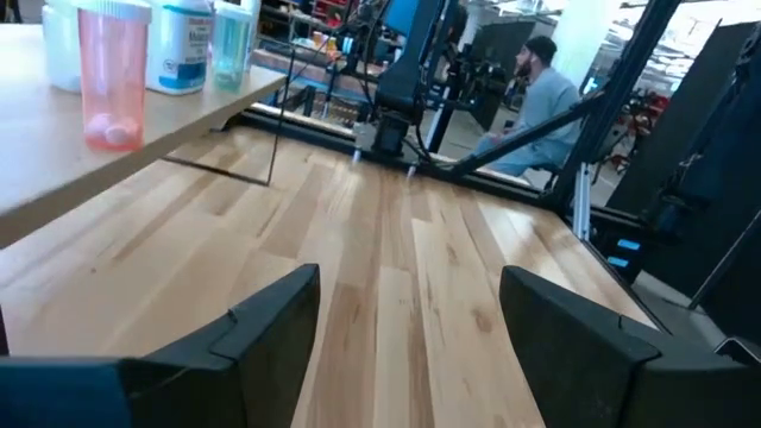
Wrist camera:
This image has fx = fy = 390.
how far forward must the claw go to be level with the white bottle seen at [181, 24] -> 6.9 in
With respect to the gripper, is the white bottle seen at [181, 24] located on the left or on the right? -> left
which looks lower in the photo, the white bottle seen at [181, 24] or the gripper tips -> the gripper tips
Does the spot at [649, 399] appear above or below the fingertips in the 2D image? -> below
